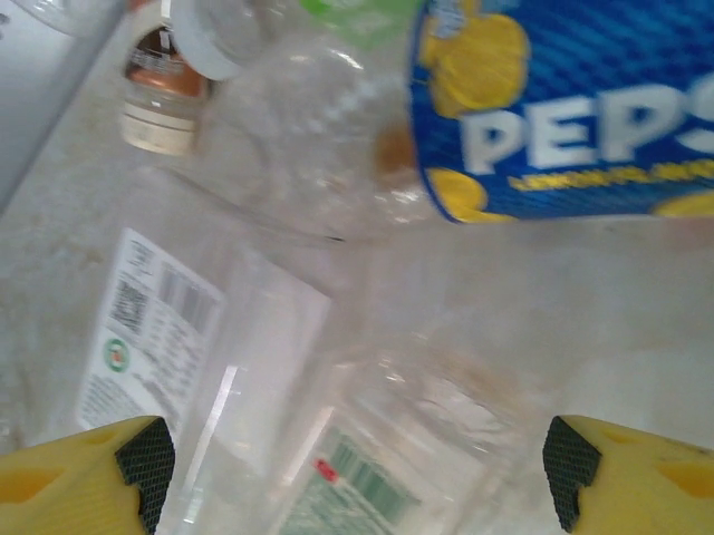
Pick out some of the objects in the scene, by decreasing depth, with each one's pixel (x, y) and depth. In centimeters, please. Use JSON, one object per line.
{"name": "small brown-labeled bottle", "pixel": [165, 99], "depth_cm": 19.8}
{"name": "clear plastic container", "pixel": [411, 439], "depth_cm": 15.3}
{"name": "clear plastic container", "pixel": [327, 115], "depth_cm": 13.7}

